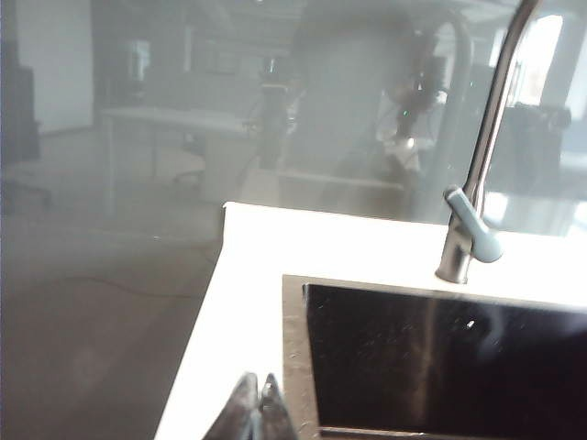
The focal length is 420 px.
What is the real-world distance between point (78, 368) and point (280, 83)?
21.35 inches

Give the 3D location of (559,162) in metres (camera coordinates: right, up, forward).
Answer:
(0.399, 0.090, 0.646)

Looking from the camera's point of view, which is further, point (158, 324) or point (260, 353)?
point (158, 324)

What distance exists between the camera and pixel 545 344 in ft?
1.773

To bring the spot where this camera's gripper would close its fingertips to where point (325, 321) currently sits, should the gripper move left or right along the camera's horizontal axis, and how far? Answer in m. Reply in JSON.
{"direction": "right", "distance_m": 0.038}

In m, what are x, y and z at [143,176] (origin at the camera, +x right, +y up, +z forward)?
(-0.225, 0.064, 0.594)

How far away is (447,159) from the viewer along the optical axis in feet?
2.064

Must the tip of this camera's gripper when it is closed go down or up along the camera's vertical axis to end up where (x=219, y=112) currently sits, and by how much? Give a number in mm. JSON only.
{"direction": "up", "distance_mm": 189}

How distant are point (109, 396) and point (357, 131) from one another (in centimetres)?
58.1

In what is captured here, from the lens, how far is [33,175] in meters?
0.580

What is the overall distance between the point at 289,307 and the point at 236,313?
57 mm

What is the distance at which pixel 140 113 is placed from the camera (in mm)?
570

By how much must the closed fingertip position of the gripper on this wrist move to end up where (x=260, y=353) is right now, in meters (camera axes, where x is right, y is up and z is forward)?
(-0.026, -0.076, 0.263)

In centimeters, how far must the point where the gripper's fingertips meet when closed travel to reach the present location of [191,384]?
24.2

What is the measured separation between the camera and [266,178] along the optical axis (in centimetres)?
61.4

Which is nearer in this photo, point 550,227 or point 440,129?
point 440,129

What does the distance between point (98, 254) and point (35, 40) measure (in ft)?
0.969

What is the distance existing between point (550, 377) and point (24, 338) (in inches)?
30.10

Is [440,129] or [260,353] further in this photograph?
[440,129]

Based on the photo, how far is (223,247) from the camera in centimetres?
59.6

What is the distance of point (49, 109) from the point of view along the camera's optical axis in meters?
0.557

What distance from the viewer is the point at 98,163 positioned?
22.97 inches

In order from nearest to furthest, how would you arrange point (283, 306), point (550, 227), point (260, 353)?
1. point (260, 353)
2. point (283, 306)
3. point (550, 227)

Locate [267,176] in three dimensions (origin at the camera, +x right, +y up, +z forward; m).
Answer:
(-0.050, 0.066, 0.613)

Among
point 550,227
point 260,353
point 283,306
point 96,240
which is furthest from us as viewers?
point 550,227

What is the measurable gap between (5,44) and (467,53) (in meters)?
0.613

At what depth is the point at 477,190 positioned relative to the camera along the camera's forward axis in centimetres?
55.8
